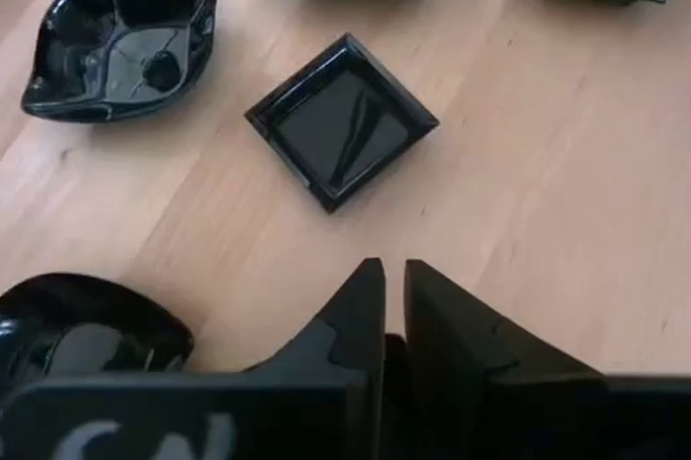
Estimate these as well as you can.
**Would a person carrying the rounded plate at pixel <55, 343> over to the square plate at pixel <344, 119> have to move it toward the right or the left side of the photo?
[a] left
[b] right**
b

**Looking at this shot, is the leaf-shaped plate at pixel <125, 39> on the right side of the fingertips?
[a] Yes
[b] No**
b

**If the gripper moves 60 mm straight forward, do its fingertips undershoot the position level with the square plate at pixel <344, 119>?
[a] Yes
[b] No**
a

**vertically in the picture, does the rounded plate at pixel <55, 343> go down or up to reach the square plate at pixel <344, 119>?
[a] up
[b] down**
a

